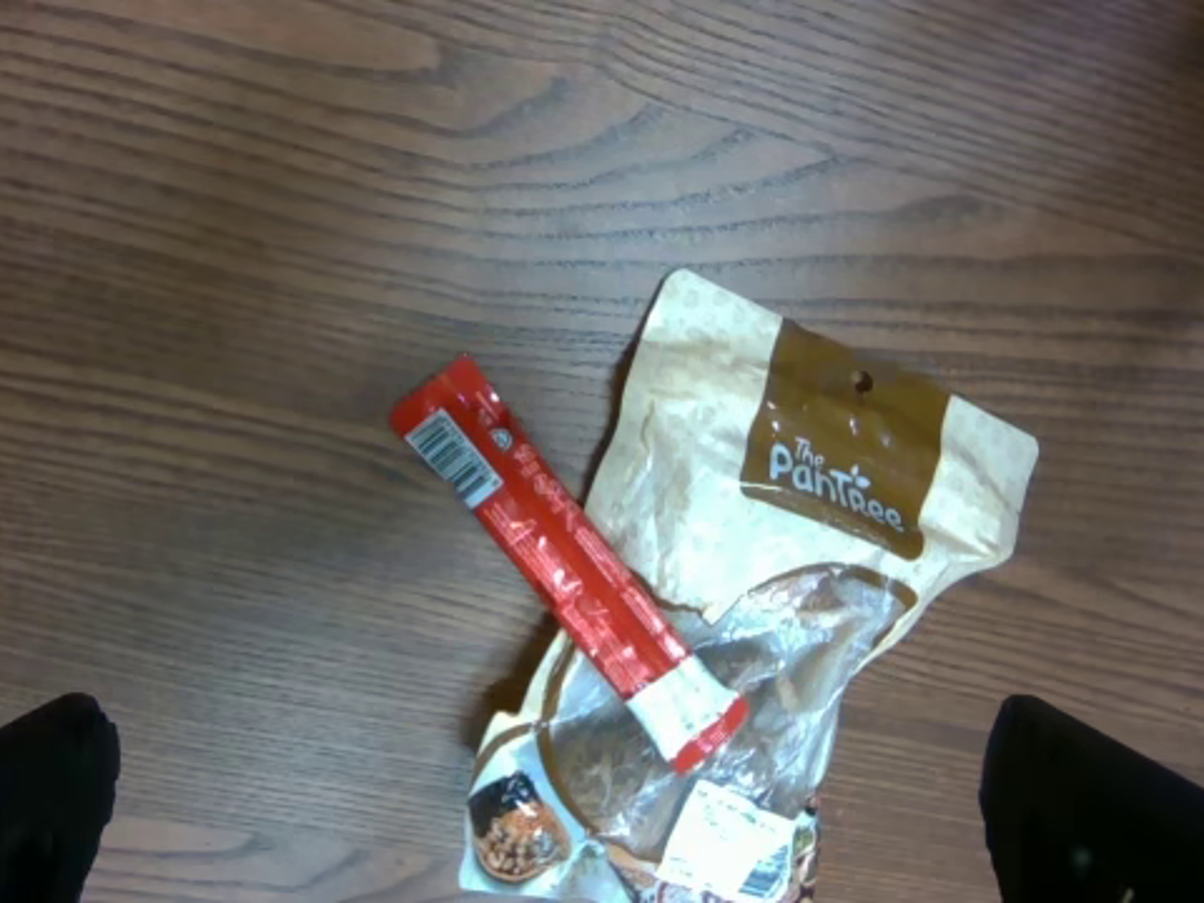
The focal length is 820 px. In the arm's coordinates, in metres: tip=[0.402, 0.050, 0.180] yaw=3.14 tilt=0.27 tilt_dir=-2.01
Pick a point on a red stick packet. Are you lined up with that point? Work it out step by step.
Red stick packet: pixel (452, 422)
Going straight down, the gripper lands at: (473, 442)
Offset right in the image ≈ -0.007 m
Offset up in the image ≈ 0.006 m
Image right, in the arm's axes = (cos(yaw), sin(yaw)) = (cos(3.14), sin(3.14)) = (-1.000, 0.002)
Image up, in the arm's axes = (-sin(yaw), cos(yaw)) = (-0.002, -1.000)
Move = offset right · image right + offset up · image up = -0.007 · (-1.000, 0.002) + 0.006 · (-0.002, -1.000) = (0.007, -0.006) m
New position = tip + move = (0.402, 0.050) + (0.007, -0.006) = (0.409, 0.044) m
Length of the move = √(0.007² + (-0.006)²) = 0.009 m
Lined up (within 0.02 m)? 0.009 < 0.02, so yes
